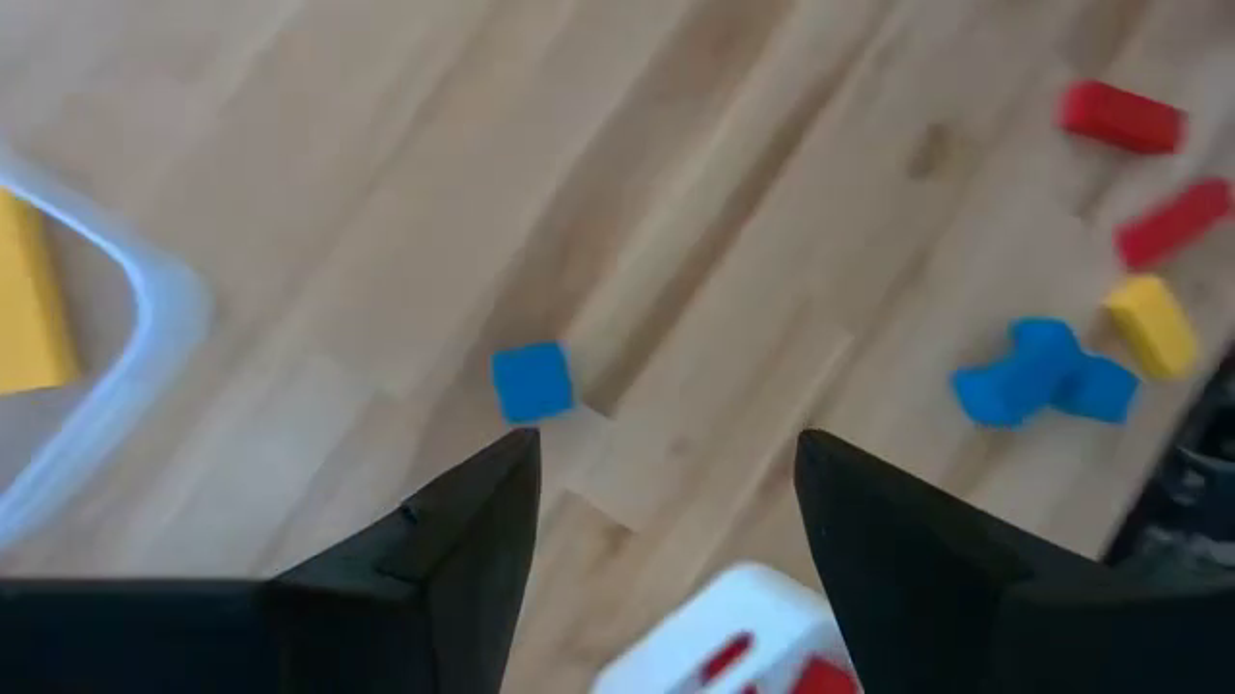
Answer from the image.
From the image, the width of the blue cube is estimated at 0.035 m.
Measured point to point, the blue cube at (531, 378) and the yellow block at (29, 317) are 0.195 m apart.
